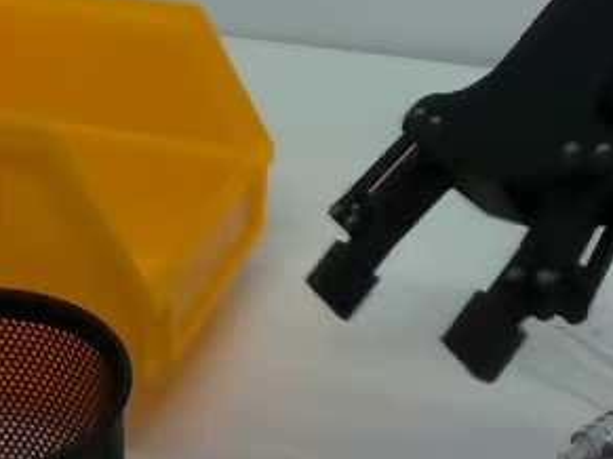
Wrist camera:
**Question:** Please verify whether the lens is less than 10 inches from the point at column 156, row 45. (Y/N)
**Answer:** N.

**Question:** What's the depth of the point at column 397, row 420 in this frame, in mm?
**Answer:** 480 millimeters.

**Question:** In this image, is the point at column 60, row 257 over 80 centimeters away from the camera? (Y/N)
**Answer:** N.

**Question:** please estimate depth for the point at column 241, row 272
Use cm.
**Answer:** 57 centimeters.

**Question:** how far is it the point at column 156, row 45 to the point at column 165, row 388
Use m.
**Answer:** 0.14 meters.

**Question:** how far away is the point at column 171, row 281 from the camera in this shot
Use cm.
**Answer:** 44 centimeters.

